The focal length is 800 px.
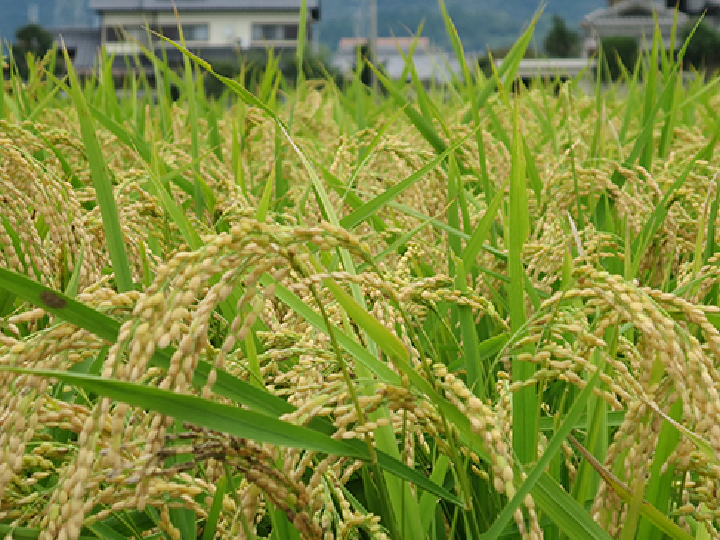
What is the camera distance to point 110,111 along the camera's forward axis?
3.52 meters

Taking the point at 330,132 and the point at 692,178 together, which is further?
the point at 330,132

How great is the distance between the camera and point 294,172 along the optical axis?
285 cm

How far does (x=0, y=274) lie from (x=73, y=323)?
0.10 m

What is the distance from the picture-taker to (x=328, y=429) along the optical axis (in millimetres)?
889

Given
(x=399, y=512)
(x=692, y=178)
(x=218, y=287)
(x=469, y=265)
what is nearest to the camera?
(x=218, y=287)

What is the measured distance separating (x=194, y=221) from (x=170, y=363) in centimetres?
120

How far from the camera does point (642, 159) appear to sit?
261 centimetres

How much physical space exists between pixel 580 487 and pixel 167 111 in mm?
2758

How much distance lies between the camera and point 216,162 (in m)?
3.12

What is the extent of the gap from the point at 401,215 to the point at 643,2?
224 feet

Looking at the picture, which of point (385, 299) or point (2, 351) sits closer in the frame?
point (2, 351)

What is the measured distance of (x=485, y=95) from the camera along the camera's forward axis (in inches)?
104

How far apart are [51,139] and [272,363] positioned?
1.25 metres

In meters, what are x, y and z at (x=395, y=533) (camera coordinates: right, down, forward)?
(0.04, 0.27, 0.83)

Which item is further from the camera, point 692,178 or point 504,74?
point 504,74

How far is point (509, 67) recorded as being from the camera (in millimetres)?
2625

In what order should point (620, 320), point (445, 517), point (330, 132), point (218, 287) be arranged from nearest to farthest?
1. point (218, 287)
2. point (620, 320)
3. point (445, 517)
4. point (330, 132)

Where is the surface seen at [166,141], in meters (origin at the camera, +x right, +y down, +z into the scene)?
(-0.73, -0.48, 3.04)

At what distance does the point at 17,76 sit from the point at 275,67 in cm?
110

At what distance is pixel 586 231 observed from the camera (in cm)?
169

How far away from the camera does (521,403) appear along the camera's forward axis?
1068 millimetres

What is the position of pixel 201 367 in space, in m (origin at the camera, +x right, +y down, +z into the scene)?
(-0.16, 0.10, 0.82)
